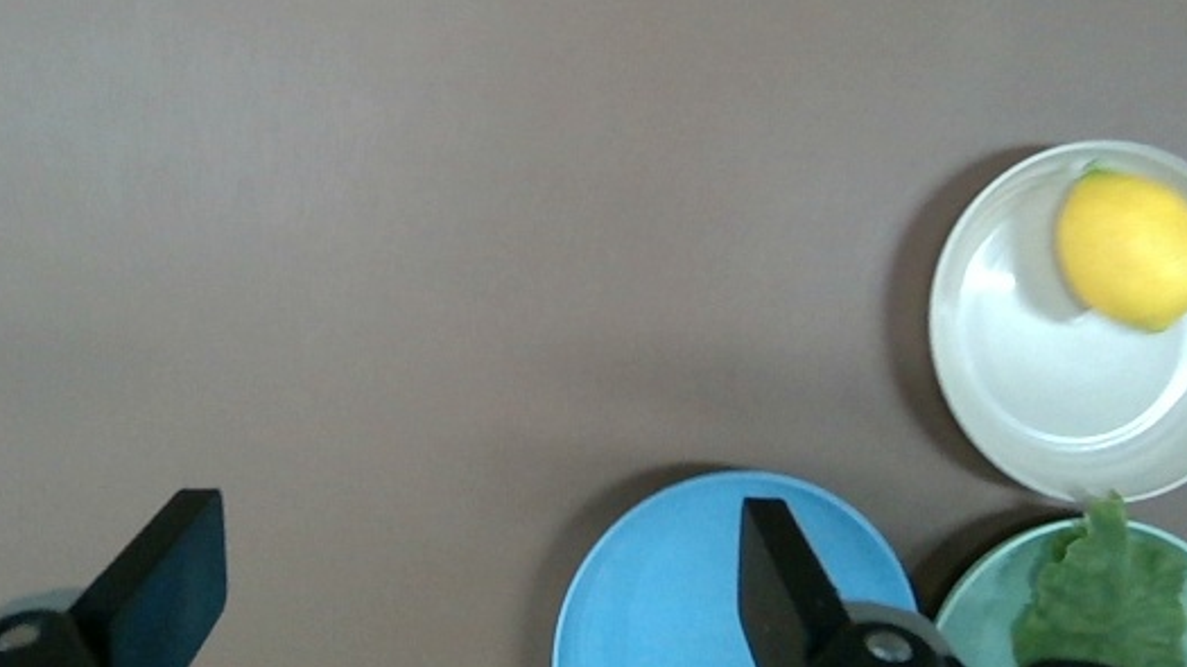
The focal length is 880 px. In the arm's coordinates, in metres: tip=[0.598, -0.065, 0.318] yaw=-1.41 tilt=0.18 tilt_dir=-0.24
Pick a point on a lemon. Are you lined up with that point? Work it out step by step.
Lemon: pixel (1131, 243)
Going straight down, the gripper lands at: (481, 367)
Error right in the image ≈ 0.330 m
Error up in the image ≈ 0.060 m
Image right, in the arm's axes = (cos(yaw), sin(yaw)) = (cos(-1.41), sin(-1.41)) = (0.160, -0.987)
Image up, in the arm's axes = (-sin(yaw), cos(yaw)) = (0.987, 0.160)
Move = error right × image right + error up × image up = 0.330 × (0.160, -0.987) + 0.060 × (0.987, 0.160) = (0.112, -0.316) m
Target = tip + move = (0.598, -0.065) + (0.112, -0.316) = (0.710, -0.381) m
Length of the move = √(0.112² + (-0.316)²) = 0.335 m
Lined up (within 0.02 m)? 0.335 ≥ 0.02, so no
